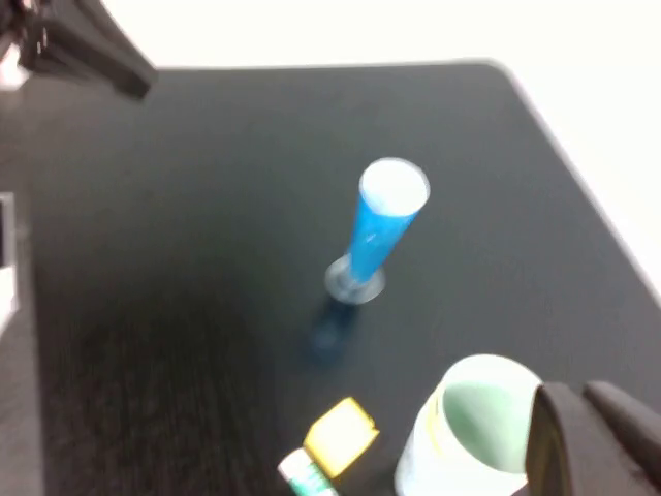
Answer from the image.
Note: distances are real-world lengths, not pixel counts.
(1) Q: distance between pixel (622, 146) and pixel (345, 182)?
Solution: 13.1 in.
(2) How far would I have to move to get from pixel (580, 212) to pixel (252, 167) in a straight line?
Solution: 15.2 in.
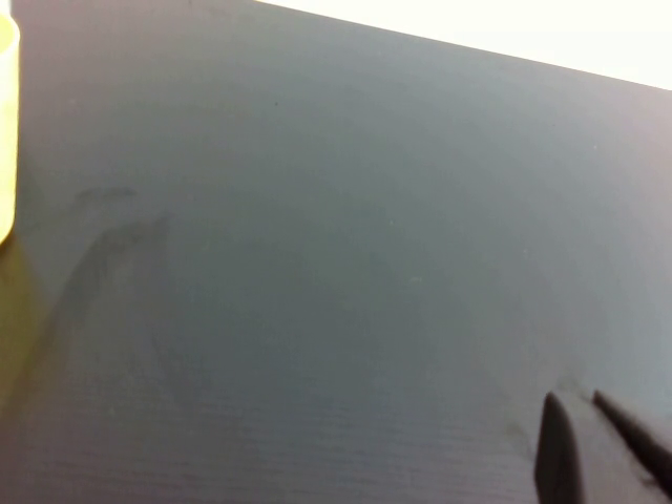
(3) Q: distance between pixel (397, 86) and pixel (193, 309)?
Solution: 10.6 in.
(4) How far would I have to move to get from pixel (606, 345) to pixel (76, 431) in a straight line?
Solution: 9.3 in.
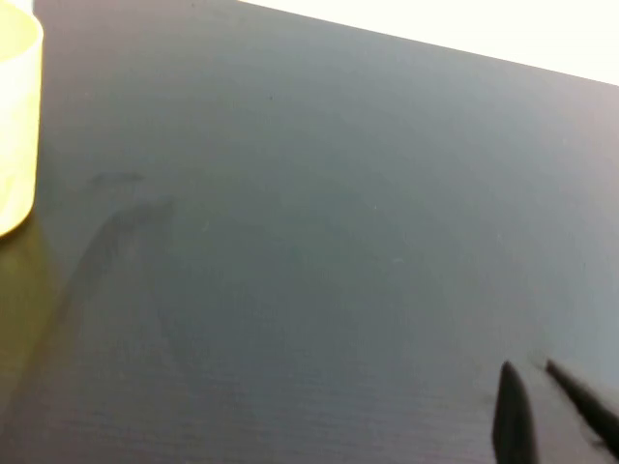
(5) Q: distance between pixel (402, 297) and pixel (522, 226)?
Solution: 4.6 in.
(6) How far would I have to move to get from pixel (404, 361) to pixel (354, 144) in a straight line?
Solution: 6.7 in.
